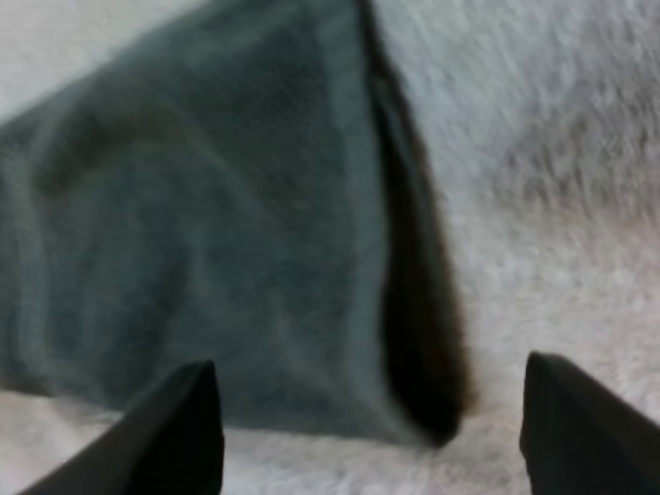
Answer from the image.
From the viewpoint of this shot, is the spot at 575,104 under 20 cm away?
Yes.
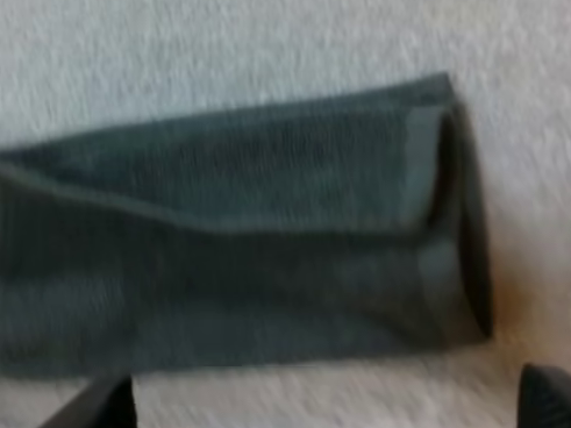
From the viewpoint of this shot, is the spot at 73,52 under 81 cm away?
Yes.
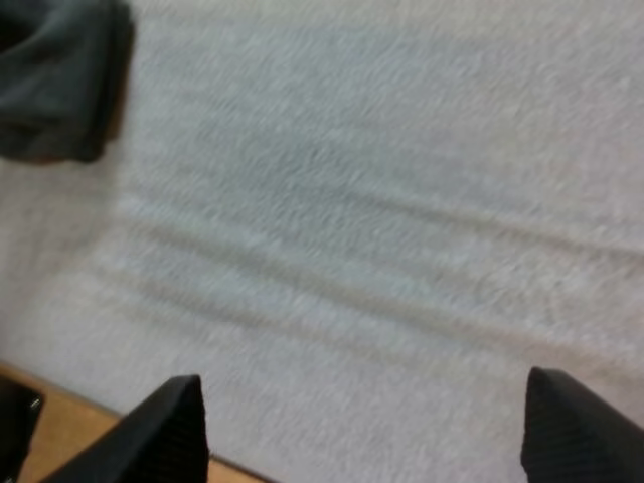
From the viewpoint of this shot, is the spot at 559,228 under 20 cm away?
No.
